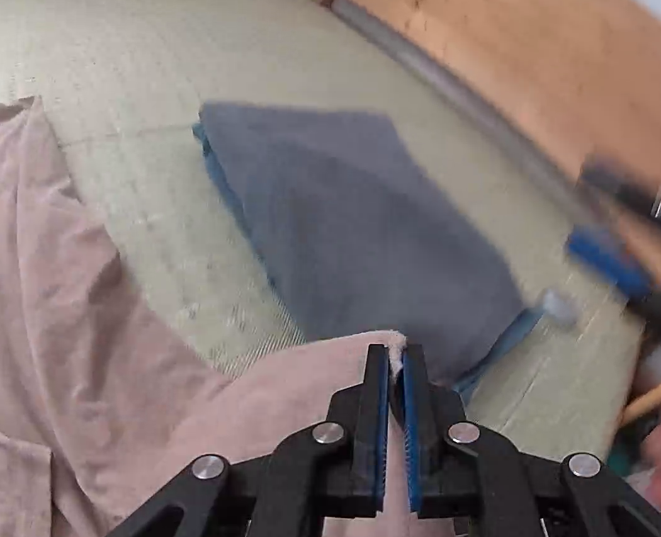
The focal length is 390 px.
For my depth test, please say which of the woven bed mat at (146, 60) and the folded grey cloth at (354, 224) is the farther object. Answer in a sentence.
The farther one is the woven bed mat.
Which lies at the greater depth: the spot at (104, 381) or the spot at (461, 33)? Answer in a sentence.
The spot at (461, 33) is further away.
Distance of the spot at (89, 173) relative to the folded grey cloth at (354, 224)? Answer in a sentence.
It comes to 26.5 cm.
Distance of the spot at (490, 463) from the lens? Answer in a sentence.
I'd say 6.8 cm.
